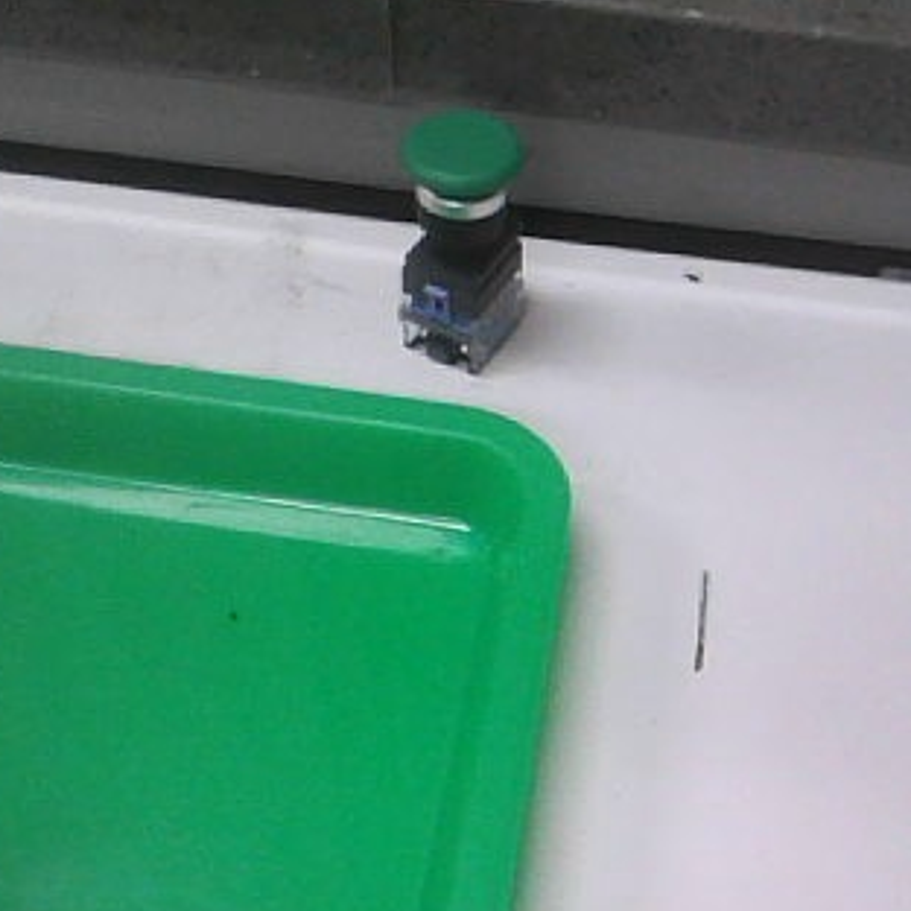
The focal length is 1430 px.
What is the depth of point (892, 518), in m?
0.462
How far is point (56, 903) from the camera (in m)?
0.364
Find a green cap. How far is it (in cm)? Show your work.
Location: (462, 153)
Endpoints: (404, 154), (524, 154)
Size in the image = 524 - 404 = 120 px
True size: about 3.6 cm
Depth = focal length * true size / size in the image = 1430 * 3.6 / 120 = 42.9 cm
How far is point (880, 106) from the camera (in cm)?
46.7
